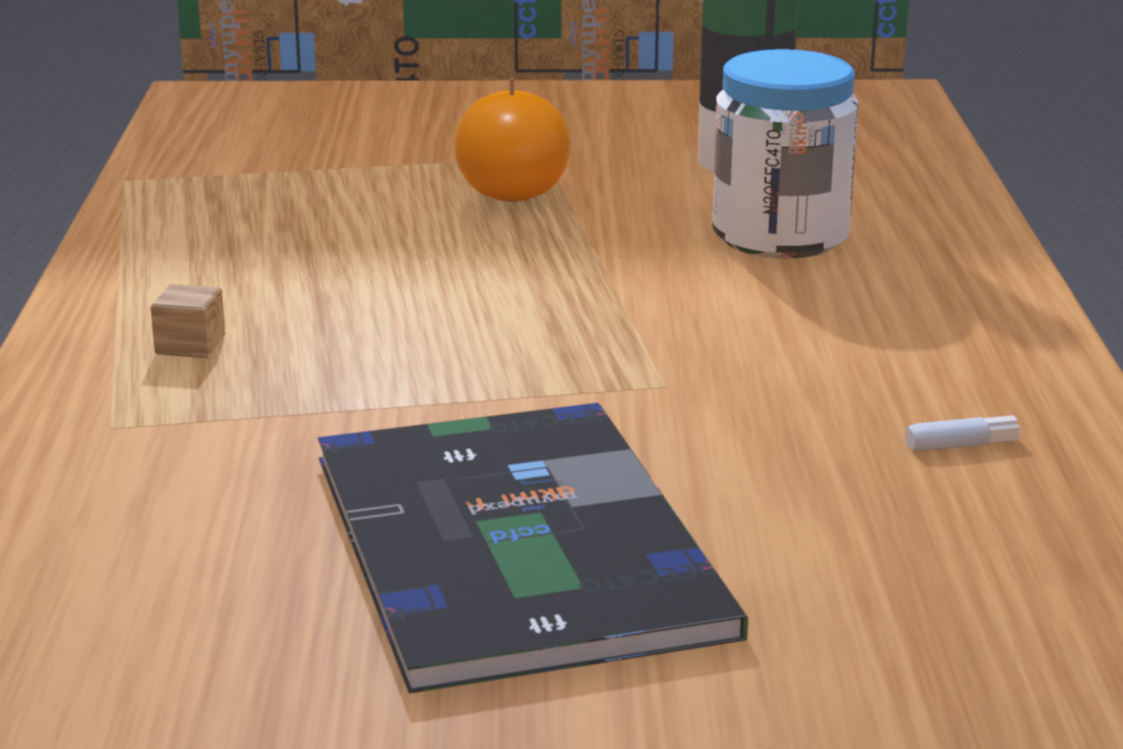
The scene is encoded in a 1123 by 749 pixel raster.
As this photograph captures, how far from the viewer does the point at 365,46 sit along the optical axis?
5.444 ft

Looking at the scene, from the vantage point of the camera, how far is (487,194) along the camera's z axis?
1.230 metres

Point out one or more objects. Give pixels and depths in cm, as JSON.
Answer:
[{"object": "book", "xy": [521, 547], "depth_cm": 83.6}, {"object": "block", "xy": [188, 320], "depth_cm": 102.4}]

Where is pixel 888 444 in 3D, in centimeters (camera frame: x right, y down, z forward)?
(15.4, 3.3, 94.8)

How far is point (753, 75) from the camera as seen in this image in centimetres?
113.1

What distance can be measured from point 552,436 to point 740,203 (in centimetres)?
27.7

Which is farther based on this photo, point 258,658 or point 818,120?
point 818,120

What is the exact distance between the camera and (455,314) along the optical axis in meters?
1.085

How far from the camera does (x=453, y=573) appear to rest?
817mm

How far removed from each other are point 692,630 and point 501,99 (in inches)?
20.30

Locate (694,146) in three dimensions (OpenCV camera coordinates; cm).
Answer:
(8.9, -15.2, 134.1)

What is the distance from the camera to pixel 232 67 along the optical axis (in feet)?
5.463

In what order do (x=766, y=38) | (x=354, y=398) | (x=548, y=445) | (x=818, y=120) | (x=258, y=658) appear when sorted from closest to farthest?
1. (x=258, y=658)
2. (x=548, y=445)
3. (x=354, y=398)
4. (x=818, y=120)
5. (x=766, y=38)

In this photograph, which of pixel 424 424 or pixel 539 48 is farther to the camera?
pixel 539 48

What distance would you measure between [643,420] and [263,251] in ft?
1.002

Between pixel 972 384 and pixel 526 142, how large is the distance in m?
0.333

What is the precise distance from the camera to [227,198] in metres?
1.248

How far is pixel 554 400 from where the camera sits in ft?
3.248
